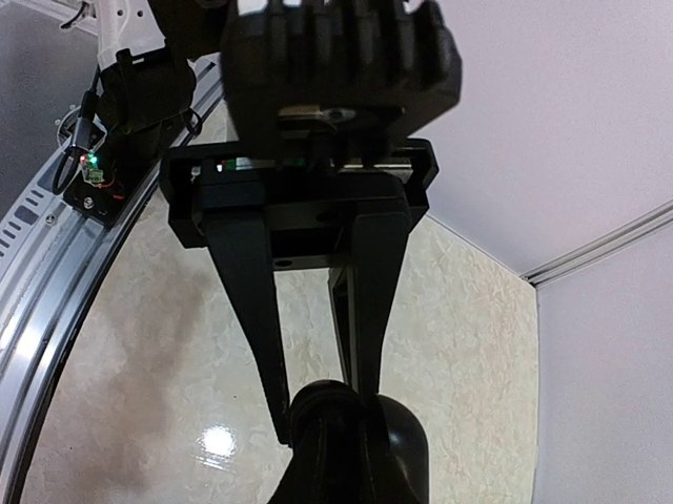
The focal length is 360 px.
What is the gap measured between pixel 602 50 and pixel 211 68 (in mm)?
560

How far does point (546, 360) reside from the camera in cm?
61.2

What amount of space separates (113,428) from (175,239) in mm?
205

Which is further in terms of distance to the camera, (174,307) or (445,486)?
(445,486)

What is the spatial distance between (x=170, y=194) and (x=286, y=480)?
0.323 feet

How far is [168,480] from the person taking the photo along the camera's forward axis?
0.258 m

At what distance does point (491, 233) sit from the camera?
672mm

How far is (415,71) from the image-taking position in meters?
0.041

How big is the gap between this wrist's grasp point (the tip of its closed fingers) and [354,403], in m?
0.010

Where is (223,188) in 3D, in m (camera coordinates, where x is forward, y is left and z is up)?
(0.108, 0.036, 0.020)

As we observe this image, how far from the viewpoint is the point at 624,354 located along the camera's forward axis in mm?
466

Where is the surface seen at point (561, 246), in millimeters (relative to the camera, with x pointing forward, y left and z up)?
(646, -461, 9)

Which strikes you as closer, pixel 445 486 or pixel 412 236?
pixel 445 486

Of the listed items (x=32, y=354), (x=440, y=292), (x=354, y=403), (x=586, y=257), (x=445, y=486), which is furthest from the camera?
(x=586, y=257)

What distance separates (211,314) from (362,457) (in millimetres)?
307

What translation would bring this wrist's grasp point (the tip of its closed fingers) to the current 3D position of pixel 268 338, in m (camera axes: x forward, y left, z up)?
(0.013, 0.022, 0.026)

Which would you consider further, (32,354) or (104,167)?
(104,167)

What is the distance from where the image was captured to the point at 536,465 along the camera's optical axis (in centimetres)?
49.6

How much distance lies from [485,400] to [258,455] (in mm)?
356

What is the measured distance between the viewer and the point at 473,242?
2.311 feet

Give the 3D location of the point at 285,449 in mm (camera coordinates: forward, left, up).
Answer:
(325, 54, -204)

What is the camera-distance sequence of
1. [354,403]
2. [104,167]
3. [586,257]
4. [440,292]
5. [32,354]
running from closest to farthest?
1. [354,403]
2. [32,354]
3. [104,167]
4. [440,292]
5. [586,257]

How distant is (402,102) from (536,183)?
599 mm

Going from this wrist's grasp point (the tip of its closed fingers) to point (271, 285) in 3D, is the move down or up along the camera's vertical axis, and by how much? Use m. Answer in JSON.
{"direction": "up", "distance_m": 0.042}

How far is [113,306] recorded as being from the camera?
0.979ft

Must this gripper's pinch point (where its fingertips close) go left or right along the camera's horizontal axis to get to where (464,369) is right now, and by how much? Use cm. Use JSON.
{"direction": "right", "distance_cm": 18.7}

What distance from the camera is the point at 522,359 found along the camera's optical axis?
57.6 cm
